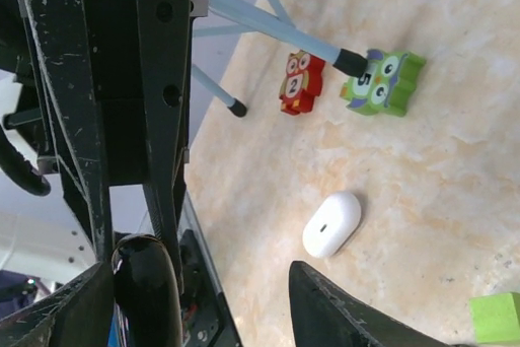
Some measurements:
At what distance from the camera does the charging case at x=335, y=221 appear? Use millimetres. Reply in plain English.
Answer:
From where the picture was taken, the charging case at x=335, y=221 is about 374mm away.
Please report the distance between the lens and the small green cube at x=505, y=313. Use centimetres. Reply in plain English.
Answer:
The small green cube at x=505, y=313 is at a depth of 23.3cm.
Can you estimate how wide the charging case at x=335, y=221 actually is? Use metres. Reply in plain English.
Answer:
The span of the charging case at x=335, y=221 from edge to edge is 0.034m.
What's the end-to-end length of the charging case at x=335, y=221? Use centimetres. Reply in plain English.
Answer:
The overall length of the charging case at x=335, y=221 works out to 6.5cm.
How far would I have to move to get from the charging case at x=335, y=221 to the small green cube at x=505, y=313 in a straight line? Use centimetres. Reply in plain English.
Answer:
The small green cube at x=505, y=313 lies at a distance from the charging case at x=335, y=221 of about 15.7cm.
